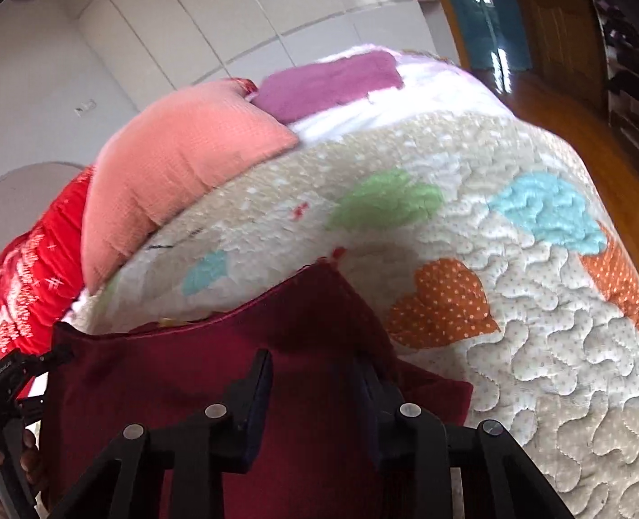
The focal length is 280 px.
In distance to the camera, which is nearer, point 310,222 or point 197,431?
point 197,431

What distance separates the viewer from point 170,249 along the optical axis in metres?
0.32

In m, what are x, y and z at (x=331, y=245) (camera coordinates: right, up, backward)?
(0.009, 0.010, -0.204)

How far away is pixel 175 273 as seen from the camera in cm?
28.2

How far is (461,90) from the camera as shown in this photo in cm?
32.8

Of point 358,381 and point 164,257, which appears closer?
point 358,381

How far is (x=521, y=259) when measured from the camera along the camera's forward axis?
13.2 cm

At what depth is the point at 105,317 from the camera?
0.31 meters

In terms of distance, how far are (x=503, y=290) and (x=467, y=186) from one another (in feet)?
0.30

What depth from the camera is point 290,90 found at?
524 millimetres

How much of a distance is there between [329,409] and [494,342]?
8.6 cm

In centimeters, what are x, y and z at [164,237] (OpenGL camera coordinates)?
(-21.8, 3.6, -35.2)

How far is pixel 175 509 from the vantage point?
3.4 cm

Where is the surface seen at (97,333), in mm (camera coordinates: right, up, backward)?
(-321, -100, -300)

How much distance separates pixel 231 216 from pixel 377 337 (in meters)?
0.25

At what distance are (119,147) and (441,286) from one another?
48.5 centimetres

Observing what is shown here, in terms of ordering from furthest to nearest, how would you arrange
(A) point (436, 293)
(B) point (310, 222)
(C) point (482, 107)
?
1. (C) point (482, 107)
2. (B) point (310, 222)
3. (A) point (436, 293)

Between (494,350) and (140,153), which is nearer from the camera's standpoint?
(494,350)

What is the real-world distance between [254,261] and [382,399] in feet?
0.58

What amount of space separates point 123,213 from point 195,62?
1.82 metres

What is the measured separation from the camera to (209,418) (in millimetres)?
66

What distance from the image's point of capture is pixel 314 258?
0.663 ft

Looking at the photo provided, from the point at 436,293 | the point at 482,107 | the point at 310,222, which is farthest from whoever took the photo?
the point at 482,107
